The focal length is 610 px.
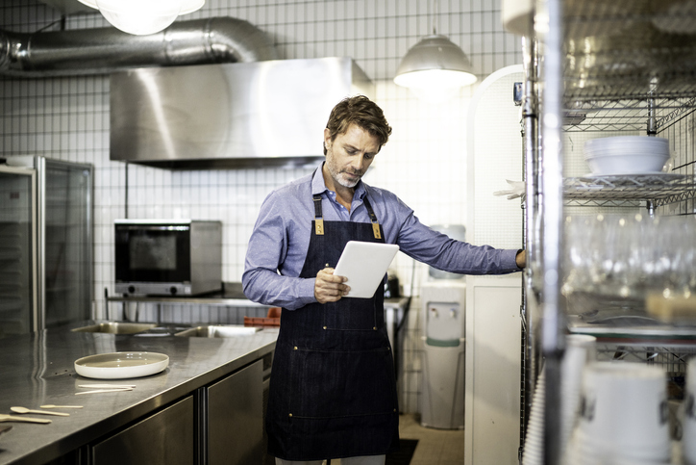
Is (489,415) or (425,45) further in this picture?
(425,45)

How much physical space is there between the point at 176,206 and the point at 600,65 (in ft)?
13.1

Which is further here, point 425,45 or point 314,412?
point 425,45

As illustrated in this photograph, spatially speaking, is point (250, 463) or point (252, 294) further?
point (250, 463)

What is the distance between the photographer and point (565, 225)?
1.17 meters

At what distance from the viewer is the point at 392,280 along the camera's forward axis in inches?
162

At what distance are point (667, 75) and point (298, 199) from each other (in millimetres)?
1171

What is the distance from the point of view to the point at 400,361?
4.37m

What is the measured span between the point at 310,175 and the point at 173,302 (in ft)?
7.24

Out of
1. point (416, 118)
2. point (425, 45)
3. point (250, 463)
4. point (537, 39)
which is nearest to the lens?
point (537, 39)

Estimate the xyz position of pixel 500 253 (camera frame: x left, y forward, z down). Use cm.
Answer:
(-49, 197, 7)

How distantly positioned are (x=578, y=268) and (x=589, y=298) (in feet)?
0.33

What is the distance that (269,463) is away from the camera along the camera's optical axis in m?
2.79

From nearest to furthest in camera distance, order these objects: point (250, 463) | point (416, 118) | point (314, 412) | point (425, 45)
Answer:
point (314, 412)
point (250, 463)
point (425, 45)
point (416, 118)

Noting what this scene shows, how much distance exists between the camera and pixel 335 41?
4551mm

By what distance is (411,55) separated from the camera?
3.47 metres

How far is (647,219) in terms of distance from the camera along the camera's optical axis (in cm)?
117

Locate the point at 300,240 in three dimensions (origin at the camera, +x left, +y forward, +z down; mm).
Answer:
(159, 2037, 26)

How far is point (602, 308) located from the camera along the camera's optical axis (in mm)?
1264

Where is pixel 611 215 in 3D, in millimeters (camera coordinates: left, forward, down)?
(-523, 1211, -34)

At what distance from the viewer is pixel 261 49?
4168 mm

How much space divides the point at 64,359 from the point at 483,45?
3.41m

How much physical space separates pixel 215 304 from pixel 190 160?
44.2 inches
